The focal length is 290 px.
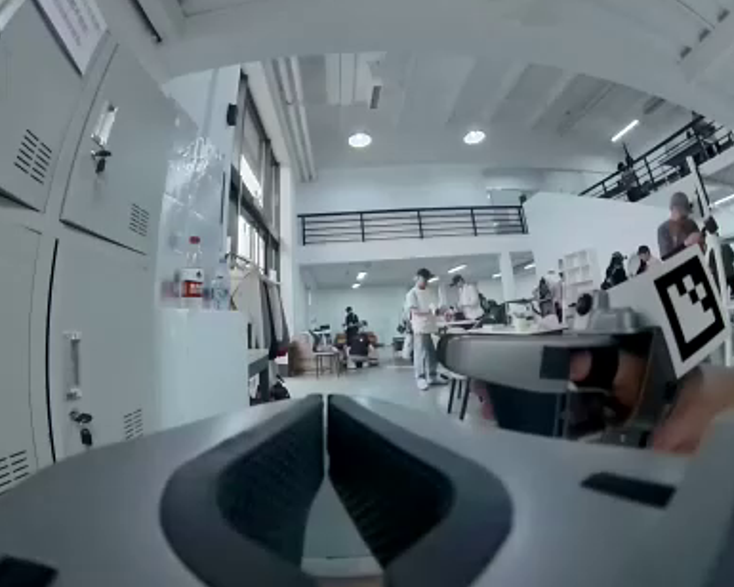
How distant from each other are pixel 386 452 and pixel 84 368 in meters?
0.547

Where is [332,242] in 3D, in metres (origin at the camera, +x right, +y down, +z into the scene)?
(-0.738, -1.098, 6.165)

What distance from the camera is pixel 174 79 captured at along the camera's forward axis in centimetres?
118.4

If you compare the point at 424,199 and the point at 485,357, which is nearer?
the point at 485,357

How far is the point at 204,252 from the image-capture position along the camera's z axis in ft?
2.962

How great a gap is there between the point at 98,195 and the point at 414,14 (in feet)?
5.610

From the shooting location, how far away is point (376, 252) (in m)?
6.273

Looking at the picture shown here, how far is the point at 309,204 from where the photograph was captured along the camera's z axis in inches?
241.43

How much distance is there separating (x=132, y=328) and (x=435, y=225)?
21.373ft

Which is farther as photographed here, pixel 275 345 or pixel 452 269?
pixel 452 269

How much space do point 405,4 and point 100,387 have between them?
198.1 centimetres

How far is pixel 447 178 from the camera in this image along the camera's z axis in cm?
652.9

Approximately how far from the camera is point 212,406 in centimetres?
80.5

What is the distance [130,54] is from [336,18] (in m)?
1.217

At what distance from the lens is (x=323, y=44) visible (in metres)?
1.181

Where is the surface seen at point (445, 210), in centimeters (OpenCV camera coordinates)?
(183.8, -187.7, 646.5)

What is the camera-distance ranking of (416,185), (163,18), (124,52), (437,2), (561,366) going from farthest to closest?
1. (416,185)
2. (437,2)
3. (163,18)
4. (124,52)
5. (561,366)

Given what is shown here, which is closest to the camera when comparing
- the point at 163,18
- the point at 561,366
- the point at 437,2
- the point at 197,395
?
the point at 561,366

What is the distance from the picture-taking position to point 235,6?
1.004m

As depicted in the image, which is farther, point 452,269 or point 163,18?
point 452,269

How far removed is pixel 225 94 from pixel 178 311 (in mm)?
2377

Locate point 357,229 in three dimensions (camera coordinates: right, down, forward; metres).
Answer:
(-0.195, -1.405, 6.243)

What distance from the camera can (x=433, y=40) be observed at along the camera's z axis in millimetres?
1230
